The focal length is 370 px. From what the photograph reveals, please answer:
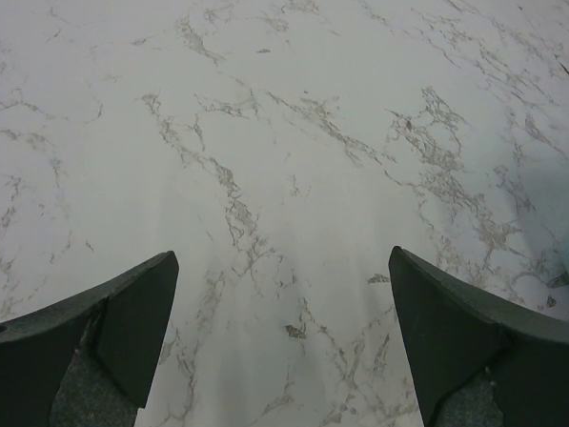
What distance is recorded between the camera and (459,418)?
9.1 cm

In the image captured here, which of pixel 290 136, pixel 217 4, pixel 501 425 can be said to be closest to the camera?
pixel 501 425

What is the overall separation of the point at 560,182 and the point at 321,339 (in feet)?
0.75

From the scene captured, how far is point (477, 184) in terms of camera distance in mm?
278

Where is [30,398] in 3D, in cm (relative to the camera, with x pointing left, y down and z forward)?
(4.4, 3.3, 6.5)

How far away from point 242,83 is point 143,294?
0.786ft

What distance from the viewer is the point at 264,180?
0.865ft

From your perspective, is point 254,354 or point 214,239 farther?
point 214,239

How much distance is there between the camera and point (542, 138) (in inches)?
12.12

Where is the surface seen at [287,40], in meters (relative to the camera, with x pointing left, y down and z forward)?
(-0.003, -0.161, 0.347)

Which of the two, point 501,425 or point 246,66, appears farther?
point 246,66

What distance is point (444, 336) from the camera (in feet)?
0.32

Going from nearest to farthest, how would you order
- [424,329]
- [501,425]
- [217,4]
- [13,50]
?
[501,425]
[424,329]
[13,50]
[217,4]

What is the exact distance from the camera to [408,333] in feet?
0.42

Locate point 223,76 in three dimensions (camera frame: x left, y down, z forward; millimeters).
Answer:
(52, -115, 314)

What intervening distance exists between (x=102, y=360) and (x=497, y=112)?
1.141ft

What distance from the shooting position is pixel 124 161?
26.2 centimetres

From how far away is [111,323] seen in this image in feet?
0.31

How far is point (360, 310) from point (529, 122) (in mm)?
235

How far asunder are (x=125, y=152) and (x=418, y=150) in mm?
220

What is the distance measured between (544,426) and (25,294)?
0.24 m

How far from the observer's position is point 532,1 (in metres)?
0.42

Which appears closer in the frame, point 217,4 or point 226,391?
point 226,391
